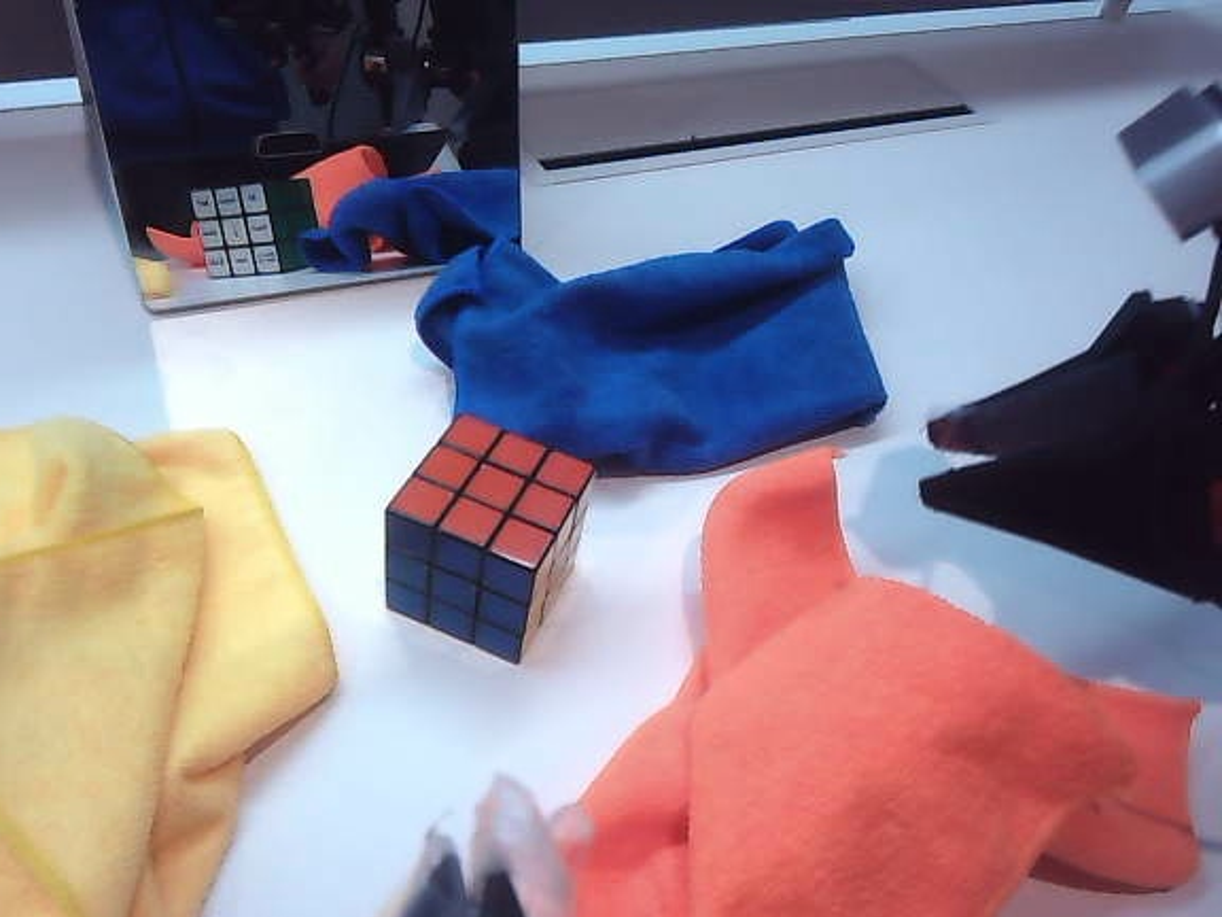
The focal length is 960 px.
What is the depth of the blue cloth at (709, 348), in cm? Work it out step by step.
Actual size ≈ 20.9 cm
Opposite edges: (450, 367), (864, 338)
Apparent size = √((864 − 450)² + (367 − 338)²) = 415 px
Depth = focal length × actual size ÷ apparent size = 960 × 20.9 ÷ 415 = 48.3 cm
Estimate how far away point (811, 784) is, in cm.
28.0
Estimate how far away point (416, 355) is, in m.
0.470
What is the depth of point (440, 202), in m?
0.502
